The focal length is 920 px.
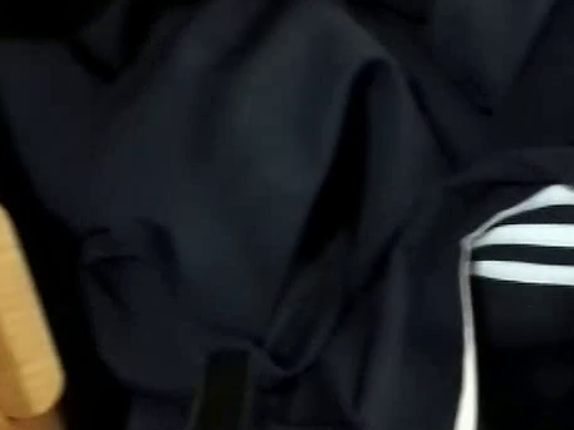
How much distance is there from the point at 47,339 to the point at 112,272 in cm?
5.6

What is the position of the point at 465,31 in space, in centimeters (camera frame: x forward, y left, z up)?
(38.5, -7.4, 7.5)

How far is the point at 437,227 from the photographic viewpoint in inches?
15.37

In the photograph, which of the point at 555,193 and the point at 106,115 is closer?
the point at 555,193

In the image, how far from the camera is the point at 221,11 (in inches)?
16.46

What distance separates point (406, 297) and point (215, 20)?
0.149m

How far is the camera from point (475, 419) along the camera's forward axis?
39.9cm

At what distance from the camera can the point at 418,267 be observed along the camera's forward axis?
394 millimetres

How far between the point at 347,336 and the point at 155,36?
16.5 cm

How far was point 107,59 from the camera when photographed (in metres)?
0.433

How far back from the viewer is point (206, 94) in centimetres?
42.6

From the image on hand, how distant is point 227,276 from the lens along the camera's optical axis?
446 millimetres

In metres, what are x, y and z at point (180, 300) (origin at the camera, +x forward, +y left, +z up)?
(0.459, 0.053, -0.043)

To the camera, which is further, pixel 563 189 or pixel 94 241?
pixel 94 241

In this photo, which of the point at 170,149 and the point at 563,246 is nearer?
the point at 563,246

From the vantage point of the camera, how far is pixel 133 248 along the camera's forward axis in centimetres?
44.2

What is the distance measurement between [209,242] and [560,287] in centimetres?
16.5

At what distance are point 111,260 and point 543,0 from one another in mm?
228

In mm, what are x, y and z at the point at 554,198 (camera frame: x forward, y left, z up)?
(352, -103, 6)

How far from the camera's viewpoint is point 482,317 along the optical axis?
40.6cm

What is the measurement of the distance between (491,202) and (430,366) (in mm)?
77
